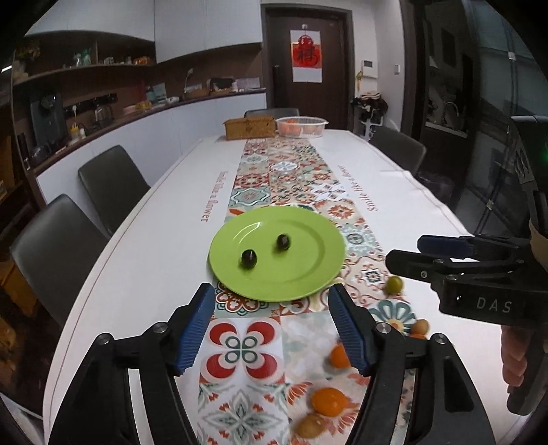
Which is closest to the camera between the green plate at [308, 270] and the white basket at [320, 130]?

green plate

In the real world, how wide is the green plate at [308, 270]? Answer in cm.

21.7

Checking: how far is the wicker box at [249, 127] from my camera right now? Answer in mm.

947

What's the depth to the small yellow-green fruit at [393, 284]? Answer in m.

0.258

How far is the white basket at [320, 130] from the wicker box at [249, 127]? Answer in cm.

34.8

